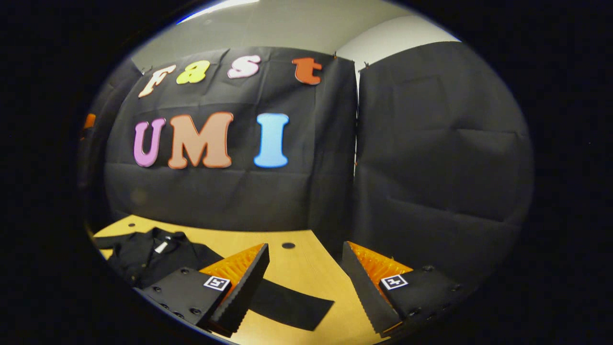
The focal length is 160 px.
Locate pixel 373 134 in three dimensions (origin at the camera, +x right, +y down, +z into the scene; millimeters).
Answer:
(398, -334, 787)

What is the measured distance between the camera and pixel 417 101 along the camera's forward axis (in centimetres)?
52.4

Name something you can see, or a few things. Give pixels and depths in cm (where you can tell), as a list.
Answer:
- wooden table (306, 261): 47.4 cm
- black garment (143, 256)

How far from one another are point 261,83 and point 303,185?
2.207 feet

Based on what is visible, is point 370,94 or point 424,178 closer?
point 424,178

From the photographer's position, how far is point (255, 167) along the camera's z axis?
71.0 cm

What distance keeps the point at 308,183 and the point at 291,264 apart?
0.455 metres

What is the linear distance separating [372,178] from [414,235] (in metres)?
0.397

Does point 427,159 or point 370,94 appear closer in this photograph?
point 427,159

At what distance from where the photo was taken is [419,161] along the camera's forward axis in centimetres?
55.6

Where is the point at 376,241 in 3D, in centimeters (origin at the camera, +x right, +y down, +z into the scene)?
(38.6, 32.0, 71.7)

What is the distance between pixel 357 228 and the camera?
83.7cm

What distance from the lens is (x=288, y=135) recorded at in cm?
73.6

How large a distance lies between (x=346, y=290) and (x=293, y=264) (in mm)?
198

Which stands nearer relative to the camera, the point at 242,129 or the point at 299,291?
the point at 299,291

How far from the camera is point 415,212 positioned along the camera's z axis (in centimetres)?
55.6

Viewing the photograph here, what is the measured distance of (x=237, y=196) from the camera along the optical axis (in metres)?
0.701

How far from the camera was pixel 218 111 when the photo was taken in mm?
629
